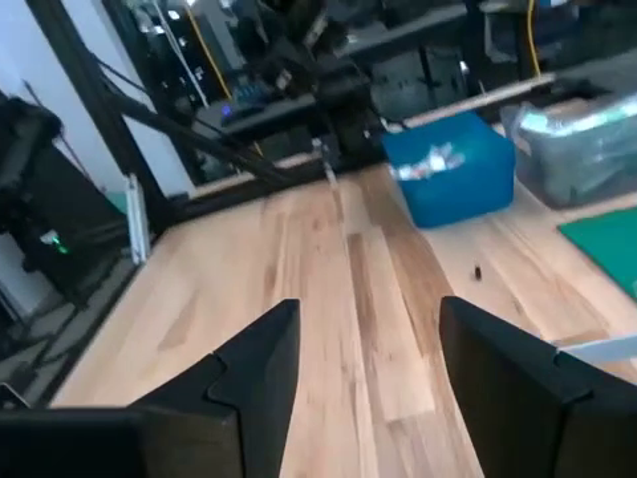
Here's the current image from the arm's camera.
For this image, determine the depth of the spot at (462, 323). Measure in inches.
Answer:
Around 3.5 inches.
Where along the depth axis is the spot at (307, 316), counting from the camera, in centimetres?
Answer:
Around 41.1 centimetres.
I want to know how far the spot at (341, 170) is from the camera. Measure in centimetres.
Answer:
Around 72.1 centimetres.
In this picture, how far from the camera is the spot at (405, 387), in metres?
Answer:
Around 0.303 metres.
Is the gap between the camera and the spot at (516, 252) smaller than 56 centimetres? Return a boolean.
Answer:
True
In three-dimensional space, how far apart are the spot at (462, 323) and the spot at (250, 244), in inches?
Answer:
Around 20.5 inches.
